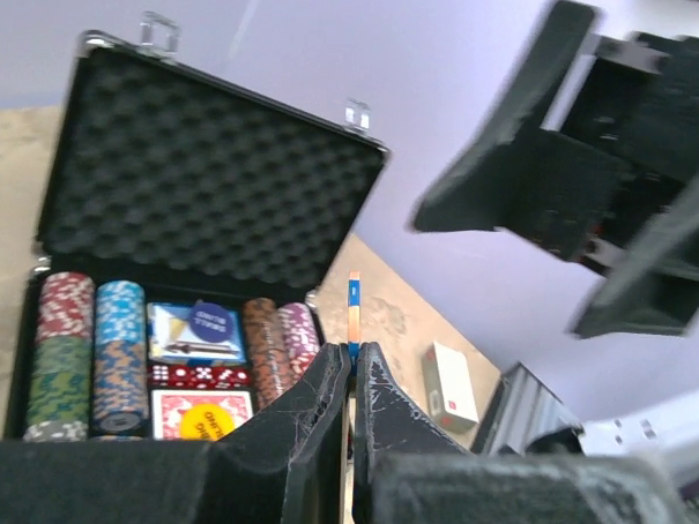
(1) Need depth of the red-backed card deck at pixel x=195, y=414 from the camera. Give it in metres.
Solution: Approximately 0.440 metres.
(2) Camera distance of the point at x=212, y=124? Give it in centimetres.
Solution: 45.5 centimetres.
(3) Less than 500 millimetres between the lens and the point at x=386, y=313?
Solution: no
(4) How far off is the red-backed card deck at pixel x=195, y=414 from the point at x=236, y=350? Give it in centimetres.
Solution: The distance is about 8.7 centimetres.
